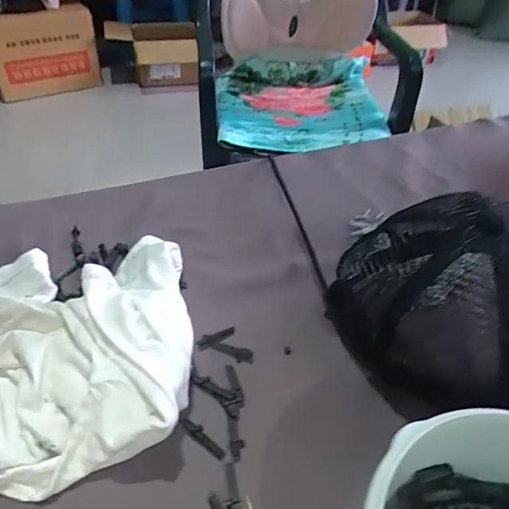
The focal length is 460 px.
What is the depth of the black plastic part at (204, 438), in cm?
32.2
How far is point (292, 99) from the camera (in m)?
0.98
